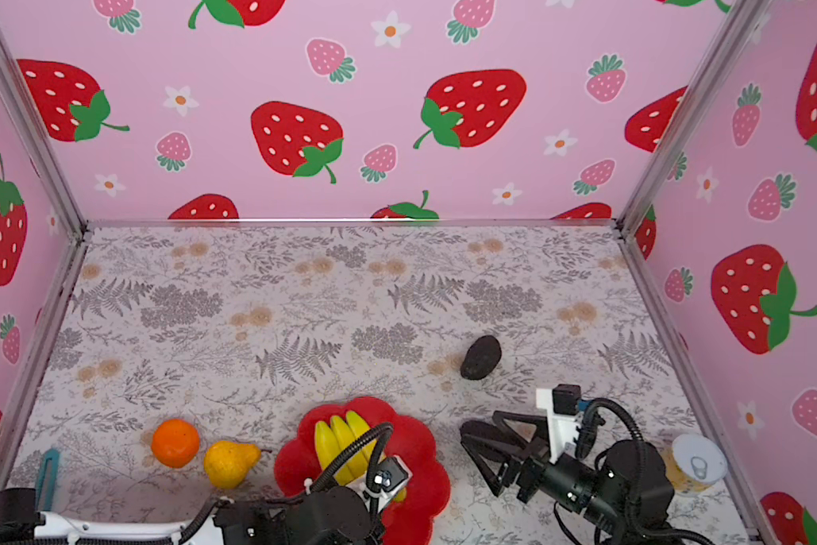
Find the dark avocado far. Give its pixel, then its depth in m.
(482, 356), 0.995 m
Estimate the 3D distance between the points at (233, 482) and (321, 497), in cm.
30.8
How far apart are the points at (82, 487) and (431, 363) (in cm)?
60.3
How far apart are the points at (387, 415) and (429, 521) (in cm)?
17.1
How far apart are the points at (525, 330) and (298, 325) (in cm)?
42.1
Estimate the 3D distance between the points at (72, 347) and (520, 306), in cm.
83.5
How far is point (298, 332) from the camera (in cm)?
107.2
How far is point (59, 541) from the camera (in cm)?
45.3
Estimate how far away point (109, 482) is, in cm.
89.1
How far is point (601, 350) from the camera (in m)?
1.042
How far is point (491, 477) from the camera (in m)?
0.720
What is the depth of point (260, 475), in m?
0.898
